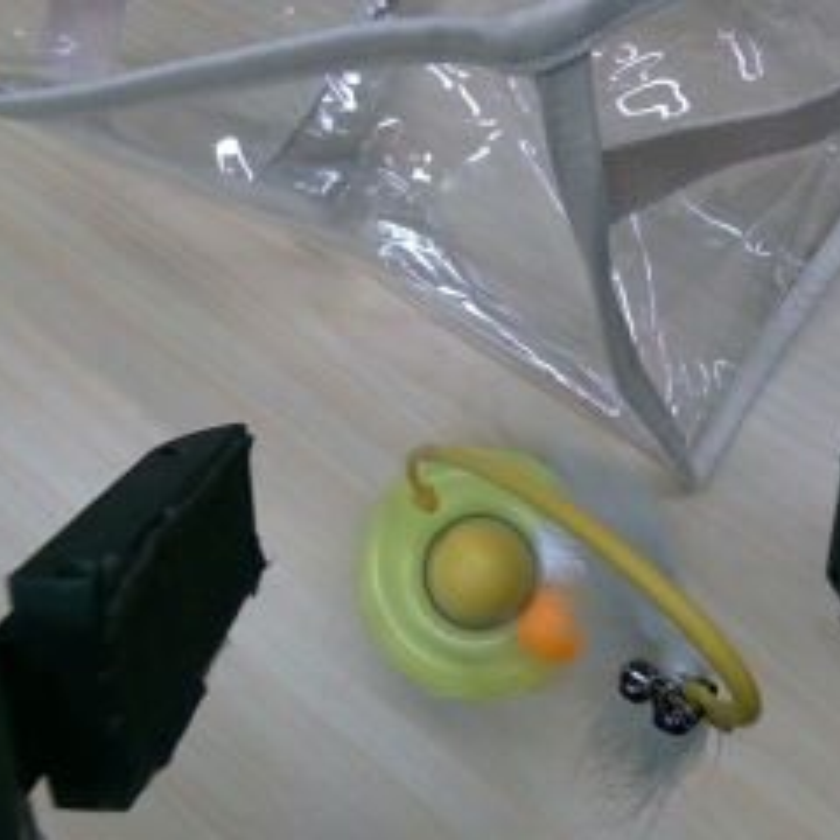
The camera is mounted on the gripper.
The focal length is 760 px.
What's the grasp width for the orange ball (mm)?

Roughly 19mm.

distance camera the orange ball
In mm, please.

Roughly 246mm.

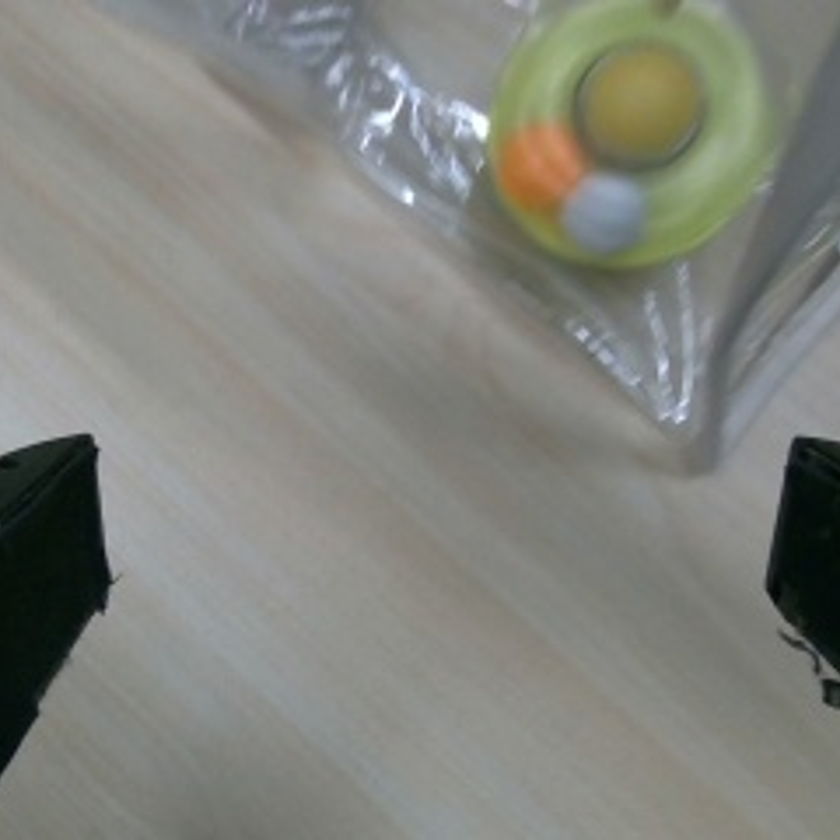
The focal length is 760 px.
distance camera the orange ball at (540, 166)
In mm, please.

Roughly 229mm.

